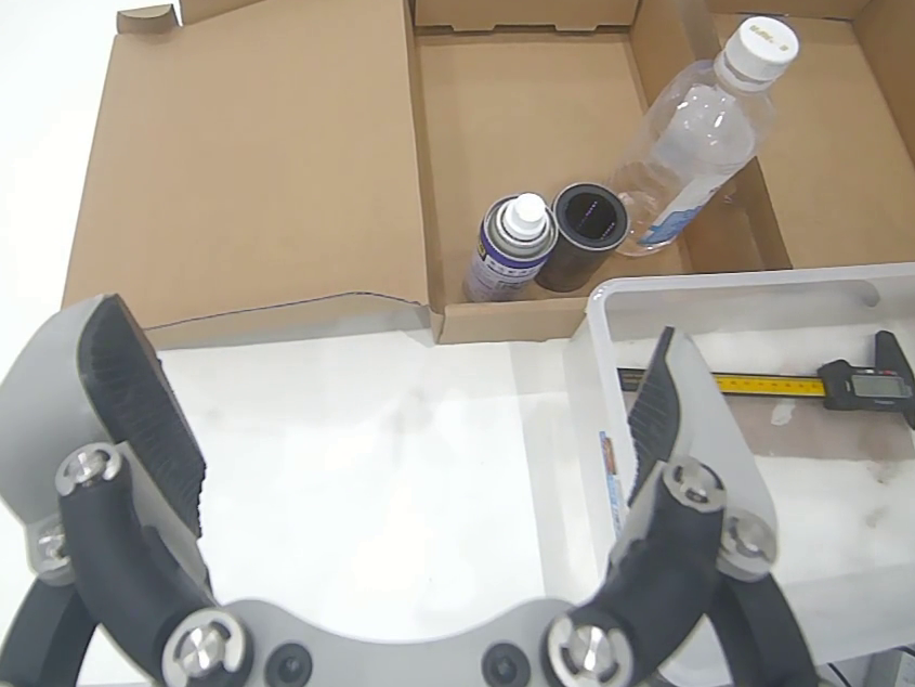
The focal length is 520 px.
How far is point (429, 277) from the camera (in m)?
0.330
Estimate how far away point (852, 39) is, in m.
0.481
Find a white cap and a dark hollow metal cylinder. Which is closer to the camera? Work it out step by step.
White cap: pixel (760, 47), depth ≈ 23.6 cm
Dark hollow metal cylinder: pixel (592, 221), depth ≈ 34.0 cm
Compare the depths: 23.6 < 34.0
Closer: white cap
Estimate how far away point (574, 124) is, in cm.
44.0
